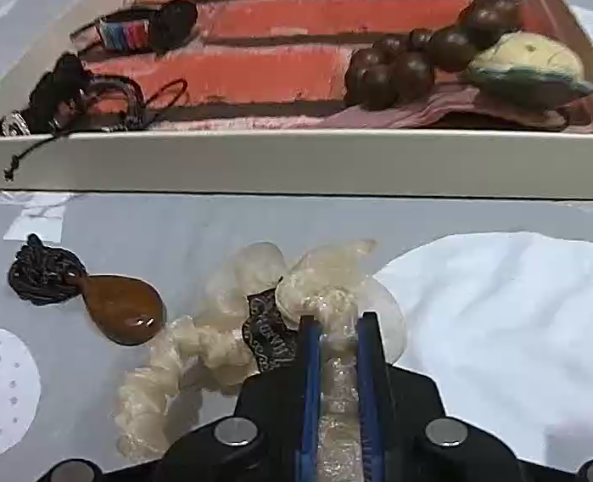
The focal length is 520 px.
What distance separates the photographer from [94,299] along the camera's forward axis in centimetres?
18.4

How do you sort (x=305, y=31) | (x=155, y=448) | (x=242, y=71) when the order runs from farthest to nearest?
(x=305, y=31) > (x=242, y=71) > (x=155, y=448)

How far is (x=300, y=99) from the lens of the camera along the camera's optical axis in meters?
0.262

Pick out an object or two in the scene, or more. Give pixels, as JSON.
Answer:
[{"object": "cream scrunchie", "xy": [196, 350]}, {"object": "black cord", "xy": [46, 272]}]

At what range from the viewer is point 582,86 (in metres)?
0.189

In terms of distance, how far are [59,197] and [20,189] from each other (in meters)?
0.029

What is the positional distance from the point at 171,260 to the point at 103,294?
0.032m

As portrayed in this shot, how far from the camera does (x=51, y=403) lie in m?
0.164

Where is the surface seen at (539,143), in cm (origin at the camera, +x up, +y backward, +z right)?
(3.5, -17.8, 9.1)

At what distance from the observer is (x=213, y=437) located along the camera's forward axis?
0.243 ft

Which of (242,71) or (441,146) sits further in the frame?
(242,71)

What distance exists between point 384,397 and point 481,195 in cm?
13.9

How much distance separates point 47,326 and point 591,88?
9.49 inches

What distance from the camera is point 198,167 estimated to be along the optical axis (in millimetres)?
213

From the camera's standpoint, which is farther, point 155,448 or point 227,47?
point 227,47

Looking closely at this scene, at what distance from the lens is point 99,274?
202 millimetres

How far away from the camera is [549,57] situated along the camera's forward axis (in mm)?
195

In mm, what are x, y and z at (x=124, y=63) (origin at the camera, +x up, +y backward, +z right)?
(114, -317, -114)
